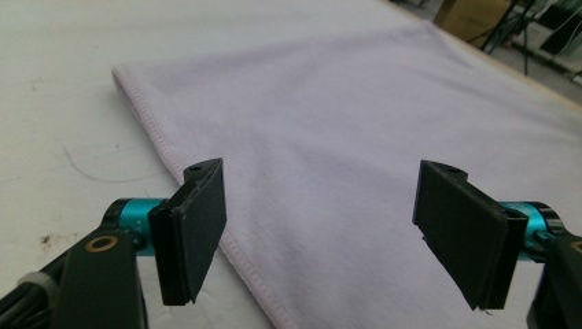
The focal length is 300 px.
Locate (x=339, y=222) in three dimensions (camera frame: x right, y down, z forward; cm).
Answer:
(2.6, 3.2, 16.2)

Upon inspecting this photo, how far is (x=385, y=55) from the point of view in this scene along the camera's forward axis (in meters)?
0.337

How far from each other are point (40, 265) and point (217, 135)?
4.19 inches

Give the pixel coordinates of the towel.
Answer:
(343, 103)

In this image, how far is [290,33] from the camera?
32.1 cm

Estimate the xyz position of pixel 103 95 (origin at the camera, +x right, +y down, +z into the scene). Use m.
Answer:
(-0.121, -0.045, 0.190)

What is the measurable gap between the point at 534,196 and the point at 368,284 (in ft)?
0.541

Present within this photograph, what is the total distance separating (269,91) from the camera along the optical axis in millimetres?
236

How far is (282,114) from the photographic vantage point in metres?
0.218

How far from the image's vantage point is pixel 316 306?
12.9cm

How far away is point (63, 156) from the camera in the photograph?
152mm

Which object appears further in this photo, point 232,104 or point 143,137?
point 232,104

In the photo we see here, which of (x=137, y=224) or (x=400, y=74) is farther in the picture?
(x=400, y=74)

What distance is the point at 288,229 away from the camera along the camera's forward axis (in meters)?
0.152

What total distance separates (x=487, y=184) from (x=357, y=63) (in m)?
0.167

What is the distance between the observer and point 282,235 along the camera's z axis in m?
0.149

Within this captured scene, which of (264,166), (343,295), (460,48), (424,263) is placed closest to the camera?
(343,295)

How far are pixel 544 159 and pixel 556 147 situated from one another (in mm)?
38
